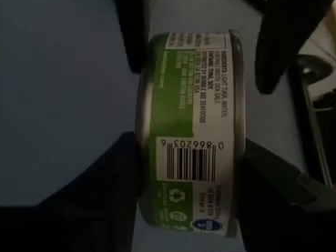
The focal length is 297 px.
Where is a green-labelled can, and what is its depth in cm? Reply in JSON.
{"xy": [193, 148], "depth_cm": 9.2}
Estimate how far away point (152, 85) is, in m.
0.098
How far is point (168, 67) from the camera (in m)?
0.101
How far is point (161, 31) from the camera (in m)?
0.333
